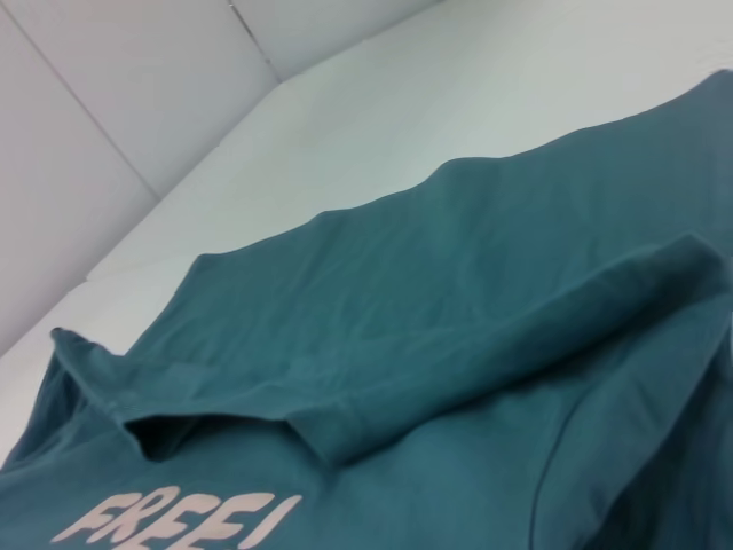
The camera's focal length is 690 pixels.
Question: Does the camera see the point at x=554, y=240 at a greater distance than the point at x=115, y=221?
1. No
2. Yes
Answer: 1. No

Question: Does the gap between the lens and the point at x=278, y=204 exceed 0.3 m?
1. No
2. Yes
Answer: 2. Yes

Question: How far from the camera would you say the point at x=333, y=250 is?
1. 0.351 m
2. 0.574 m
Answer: 2. 0.574 m

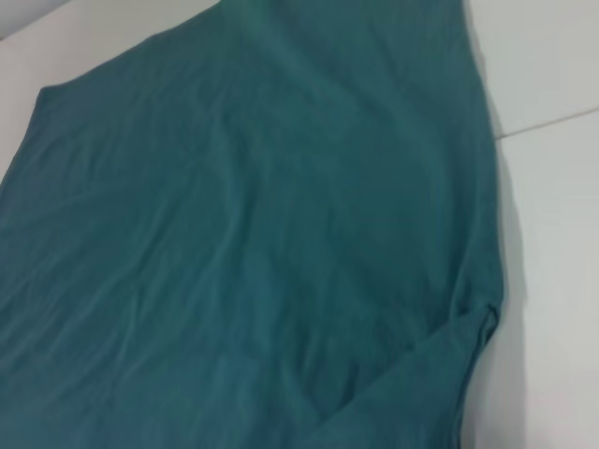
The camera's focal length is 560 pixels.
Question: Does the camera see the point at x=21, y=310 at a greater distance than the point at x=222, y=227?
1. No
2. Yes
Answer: 2. Yes

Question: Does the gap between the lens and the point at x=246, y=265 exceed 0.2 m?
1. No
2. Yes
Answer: 2. Yes

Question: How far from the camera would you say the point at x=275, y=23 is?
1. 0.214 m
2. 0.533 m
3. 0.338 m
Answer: 2. 0.533 m

